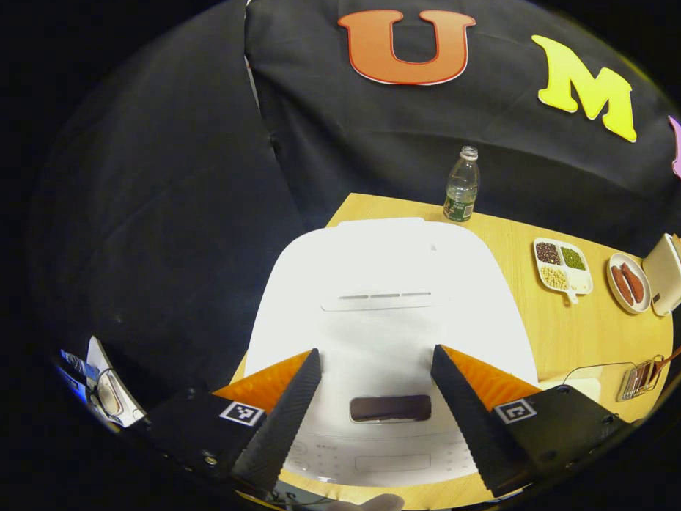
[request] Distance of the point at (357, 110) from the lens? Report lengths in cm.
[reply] Its depth is about 38.2 centimeters.
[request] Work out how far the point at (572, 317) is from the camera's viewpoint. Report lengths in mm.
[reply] 199 millimeters, roughly.
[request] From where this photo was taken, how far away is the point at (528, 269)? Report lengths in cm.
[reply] Roughly 27.7 centimeters from the viewpoint.
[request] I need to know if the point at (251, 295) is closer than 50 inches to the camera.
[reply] Yes.
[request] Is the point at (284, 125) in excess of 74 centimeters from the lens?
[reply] No.
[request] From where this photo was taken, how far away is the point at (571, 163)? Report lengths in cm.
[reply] Roughly 26.2 centimeters.
